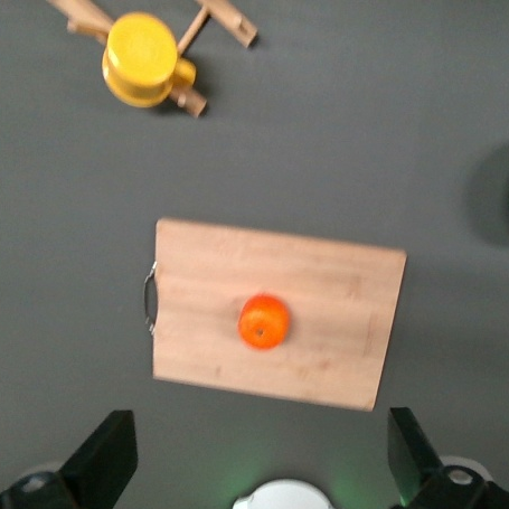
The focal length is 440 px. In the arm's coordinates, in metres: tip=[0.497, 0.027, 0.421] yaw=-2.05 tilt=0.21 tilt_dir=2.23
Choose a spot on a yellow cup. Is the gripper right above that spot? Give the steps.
Yellow cup: pixel (142, 66)
Spot straight below the gripper: (311, 231)
Error right in the image ≈ -0.162 m
Error up in the image ≈ 0.186 m
Image right, in the arm's axes = (cos(yaw), sin(yaw)) = (cos(-2.05), sin(-2.05)) = (-0.461, -0.887)
Image up, in the arm's axes = (-sin(yaw), cos(yaw)) = (0.887, -0.461)
Move = error right * image right + error up * image up = -0.162 * (-0.461, -0.887) + 0.186 * (0.887, -0.461) = (0.240, 0.058) m
New position = tip + move = (0.497, 0.027) + (0.240, 0.058) = (0.737, 0.085) m
Length of the move = sqrt(0.240^2 + 0.058^2) = 0.247 m
Lined up (within 0.02 m)? 0.247 >= 0.02, so no
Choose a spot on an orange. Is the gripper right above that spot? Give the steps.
Orange: pixel (263, 323)
Spot straight below the gripper: (311, 231)
Error right in the image ≈ -0.057 m
Error up in the image ≈ -0.105 m
Image right, in the arm's axes = (cos(yaw), sin(yaw)) = (cos(-2.05), sin(-2.05)) = (-0.461, -0.887)
Image up, in the arm's axes = (-sin(yaw), cos(yaw)) = (0.887, -0.461)
Move = error right * image right + error up * image up = -0.057 * (-0.461, -0.887) + (-0.105) * (0.887, -0.461) = (-0.067, 0.099) m
New position = tip + move = (0.497, 0.027) + (-0.067, 0.099) = (0.430, 0.126) m
Length of the move = sqrt((-0.067)^2 + 0.099^2) = 0.120 m
Lined up (within 0.02 m)? 0.120 >= 0.02, so no
